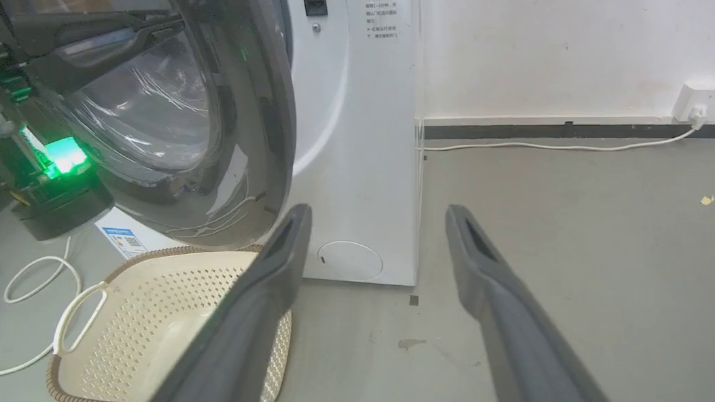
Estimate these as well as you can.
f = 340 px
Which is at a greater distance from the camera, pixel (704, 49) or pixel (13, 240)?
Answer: pixel (13, 240)
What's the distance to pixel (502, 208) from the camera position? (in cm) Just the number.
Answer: 78.1
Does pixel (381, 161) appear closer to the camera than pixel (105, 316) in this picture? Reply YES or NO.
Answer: YES
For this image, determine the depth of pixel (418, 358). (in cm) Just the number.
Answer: 54.8
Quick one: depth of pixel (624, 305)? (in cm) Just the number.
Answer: 56.0
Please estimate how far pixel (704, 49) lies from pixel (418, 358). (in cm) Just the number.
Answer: 98.2
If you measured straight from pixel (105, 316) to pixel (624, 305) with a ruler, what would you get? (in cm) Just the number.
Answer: 89.6
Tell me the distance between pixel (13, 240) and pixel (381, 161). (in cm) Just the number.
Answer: 111.7
